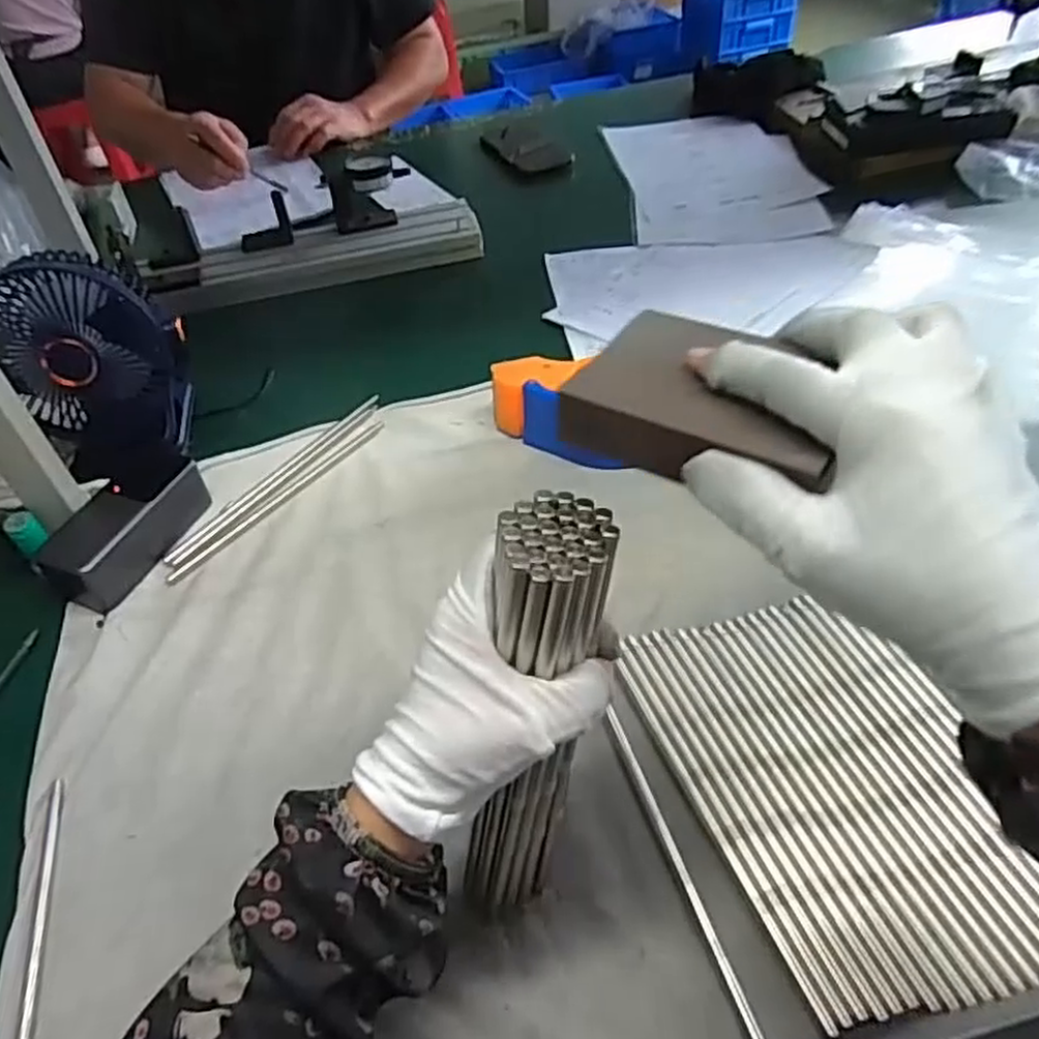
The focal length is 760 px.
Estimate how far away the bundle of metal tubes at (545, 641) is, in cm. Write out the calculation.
Opposite edges: (564, 491), (488, 911)
Real size ≈ 18.6 cm
Size in pixels = √((564 − 488)² + (911 − 491)²) = 427 px
Distance = focal length × real size / size in pixels = 760 × 18.6 / 427 = 33.1 cm
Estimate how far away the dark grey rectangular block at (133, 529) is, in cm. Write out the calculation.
Opposite edges: (60, 592), (197, 466)
Real size ≈ 14.5 cm
Size in pixels = √((197 − 60)² + (592 − 466)²) = 186 px
Distance = focal length × real size / size in pixels = 760 × 14.5 / 186 = 59.2 cm
